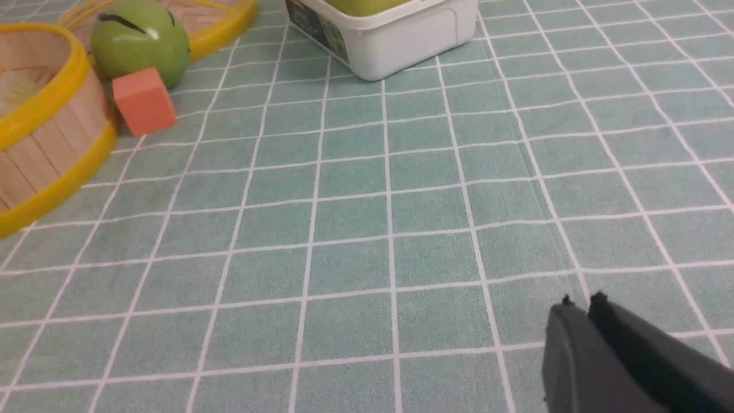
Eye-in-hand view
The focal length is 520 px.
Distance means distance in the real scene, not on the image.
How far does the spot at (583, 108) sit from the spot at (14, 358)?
About 39.3 cm.
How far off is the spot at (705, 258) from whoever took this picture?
Its depth is about 27.0 cm.
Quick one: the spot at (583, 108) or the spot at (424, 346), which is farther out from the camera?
That would be the spot at (583, 108).
